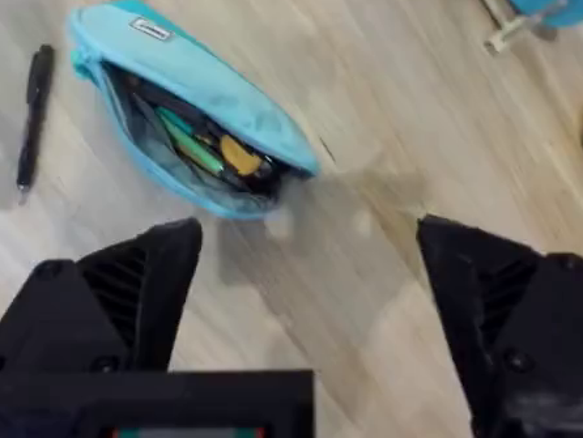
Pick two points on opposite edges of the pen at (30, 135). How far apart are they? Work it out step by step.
True size ≈ 14.6 cm
Edge pixels: (20, 203), (45, 44)
Size in the image = √((45 − 20)² + (203 − 44)²) = 161 px
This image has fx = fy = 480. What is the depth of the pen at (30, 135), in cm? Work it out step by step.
Depth = focal length × true size ÷ size in the image = 480 × 14.6 ÷ 161 = 43.5 cm
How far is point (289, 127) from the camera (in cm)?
39.5
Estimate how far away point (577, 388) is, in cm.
10.0
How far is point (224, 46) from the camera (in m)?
0.448
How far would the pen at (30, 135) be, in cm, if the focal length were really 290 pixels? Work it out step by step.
Depth = focal length × true size ÷ size in the image = 290 × 14.6 ÷ 161 = 26.3 cm
